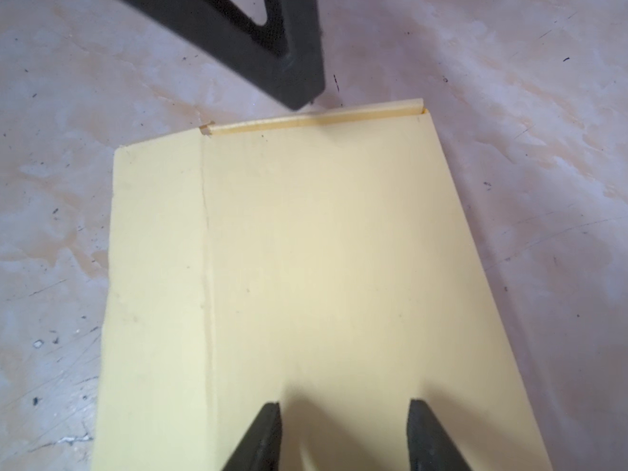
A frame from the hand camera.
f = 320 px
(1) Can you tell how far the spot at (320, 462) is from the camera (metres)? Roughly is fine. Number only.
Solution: 0.09
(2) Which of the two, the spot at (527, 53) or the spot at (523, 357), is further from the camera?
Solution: spot at (527, 53)
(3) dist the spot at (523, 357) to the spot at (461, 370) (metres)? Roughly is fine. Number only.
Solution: 0.06
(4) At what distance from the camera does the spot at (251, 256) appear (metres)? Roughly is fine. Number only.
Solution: 0.12
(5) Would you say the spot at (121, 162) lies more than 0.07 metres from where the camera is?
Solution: yes
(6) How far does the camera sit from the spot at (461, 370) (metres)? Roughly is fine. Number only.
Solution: 0.10
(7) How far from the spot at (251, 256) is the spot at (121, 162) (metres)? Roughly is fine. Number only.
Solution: 0.07
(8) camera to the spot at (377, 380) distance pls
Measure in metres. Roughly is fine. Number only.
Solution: 0.10
